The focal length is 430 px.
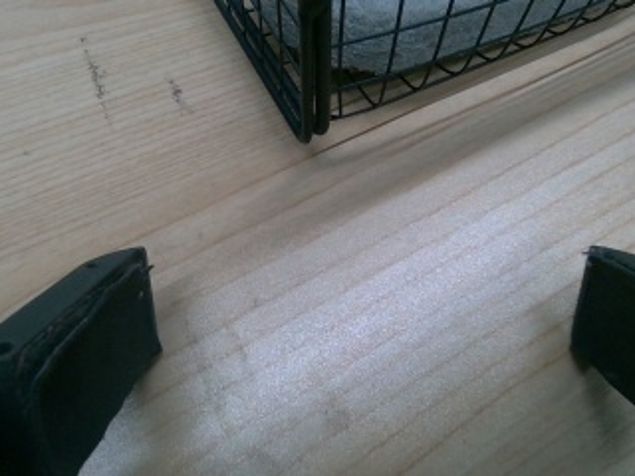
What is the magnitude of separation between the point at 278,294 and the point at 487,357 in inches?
1.94

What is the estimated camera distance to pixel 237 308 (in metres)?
0.101

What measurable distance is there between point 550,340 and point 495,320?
0.50 inches

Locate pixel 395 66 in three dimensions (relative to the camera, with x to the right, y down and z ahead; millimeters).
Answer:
(22, -47, 118)

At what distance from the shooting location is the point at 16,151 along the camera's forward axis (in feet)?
0.393

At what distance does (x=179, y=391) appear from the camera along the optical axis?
92 millimetres

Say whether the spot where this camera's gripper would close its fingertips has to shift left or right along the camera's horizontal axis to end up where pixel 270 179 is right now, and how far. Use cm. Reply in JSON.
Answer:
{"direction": "left", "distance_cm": 2.3}

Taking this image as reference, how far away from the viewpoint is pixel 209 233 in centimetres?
10.9

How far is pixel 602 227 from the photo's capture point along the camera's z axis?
0.110 m

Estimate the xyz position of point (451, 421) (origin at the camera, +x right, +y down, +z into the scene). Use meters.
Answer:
(0.028, 0.039, 0.090)

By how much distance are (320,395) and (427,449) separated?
0.080 feet

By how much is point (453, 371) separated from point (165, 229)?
0.253 feet

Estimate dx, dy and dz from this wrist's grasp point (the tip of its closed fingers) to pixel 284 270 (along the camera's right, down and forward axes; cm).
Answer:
(-1.8, 0.1, -0.8)

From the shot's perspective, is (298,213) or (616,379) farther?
(298,213)

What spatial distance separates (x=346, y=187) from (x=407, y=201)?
0.017 metres

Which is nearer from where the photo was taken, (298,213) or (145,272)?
(145,272)

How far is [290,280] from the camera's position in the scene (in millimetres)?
104

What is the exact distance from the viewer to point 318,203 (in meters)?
0.113

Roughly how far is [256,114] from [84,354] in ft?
0.278

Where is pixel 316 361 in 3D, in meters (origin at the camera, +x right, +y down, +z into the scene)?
(0.000, 0.027, 0.095)

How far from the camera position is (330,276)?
10.4 centimetres

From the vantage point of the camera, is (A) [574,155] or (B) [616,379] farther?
(A) [574,155]

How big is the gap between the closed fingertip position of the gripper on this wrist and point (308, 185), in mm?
24

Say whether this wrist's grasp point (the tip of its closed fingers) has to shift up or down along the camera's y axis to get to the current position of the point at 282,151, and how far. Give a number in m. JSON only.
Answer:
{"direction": "up", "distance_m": 0.031}

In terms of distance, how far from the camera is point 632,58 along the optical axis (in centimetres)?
13.7
